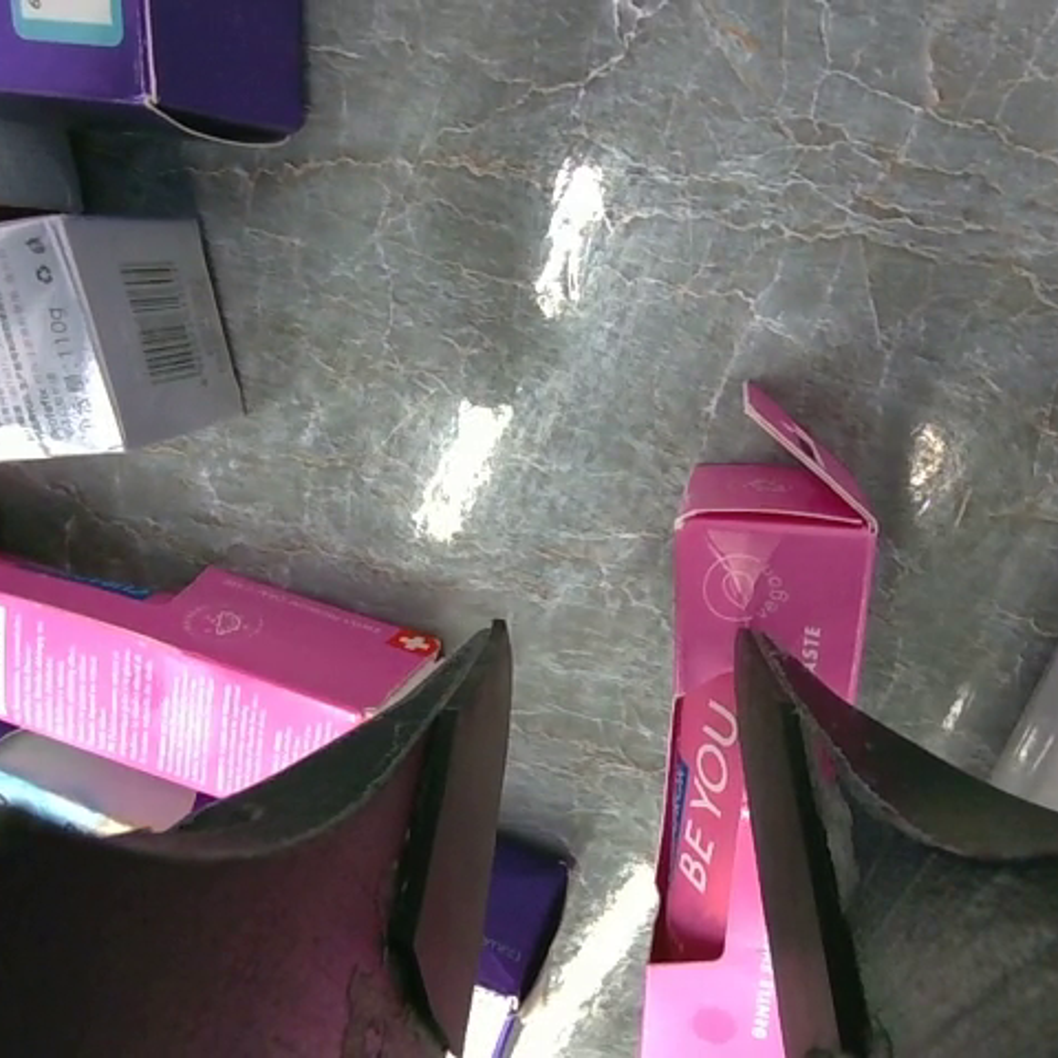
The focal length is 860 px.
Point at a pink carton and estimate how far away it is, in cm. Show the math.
Pixel: (208, 684)
Endpoints: (124, 762), (177, 594)
Size in the image = √((177 - 124)² + (762 - 594)²) = 176 px
True size ≈ 3.7 cm
Distance from the camera = focal length · true size / size in the image = 860 · 3.7 / 176 = 18.1 cm
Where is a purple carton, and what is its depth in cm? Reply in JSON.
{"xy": [212, 67], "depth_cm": 14.8}
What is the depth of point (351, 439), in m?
0.192
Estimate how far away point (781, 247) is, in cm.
16.2
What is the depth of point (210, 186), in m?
0.182
